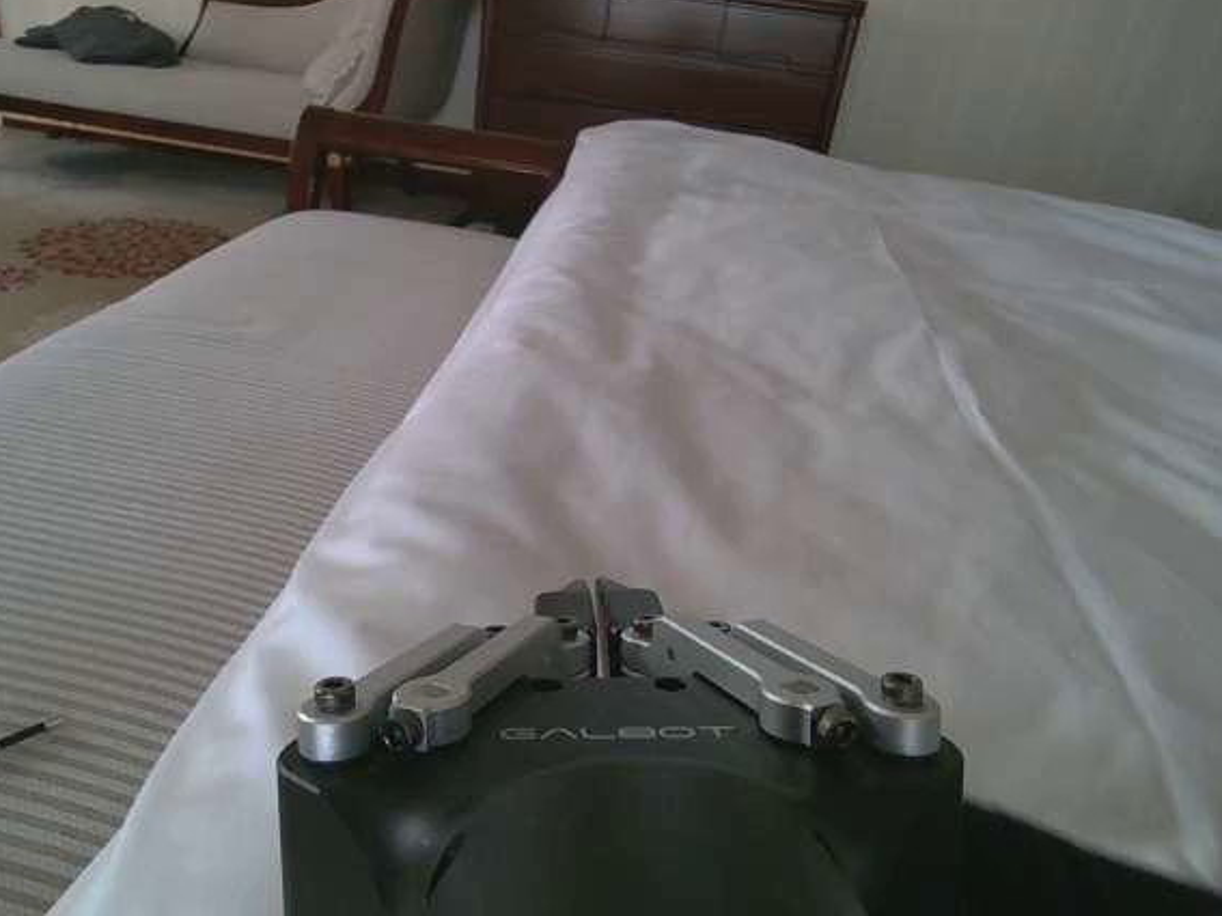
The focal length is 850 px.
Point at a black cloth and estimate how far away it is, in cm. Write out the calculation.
Position in the image: (93, 33)
Edge pixels: (27, 32), (171, 38)
Apparent size = sqrt((171 - 27)^2 + (38 - 32)^2) = 144 px
True size ≈ 51.7 cm
Distance = focal length * true size / apparent size = 850 * 51.7 / 144 = 305.2 cm
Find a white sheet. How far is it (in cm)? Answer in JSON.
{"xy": [908, 419], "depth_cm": 47.0}
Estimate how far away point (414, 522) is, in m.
0.343
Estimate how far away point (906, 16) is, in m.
2.889
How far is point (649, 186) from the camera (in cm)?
97.0
